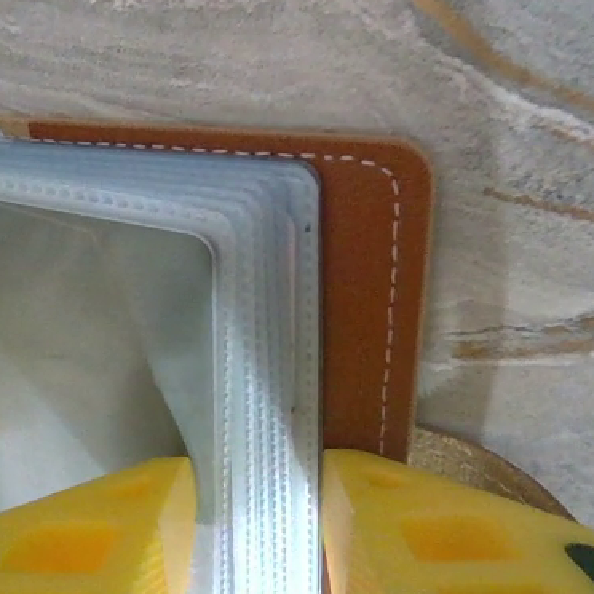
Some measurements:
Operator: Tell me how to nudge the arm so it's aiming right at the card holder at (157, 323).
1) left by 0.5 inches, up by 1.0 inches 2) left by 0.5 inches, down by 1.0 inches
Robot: 1
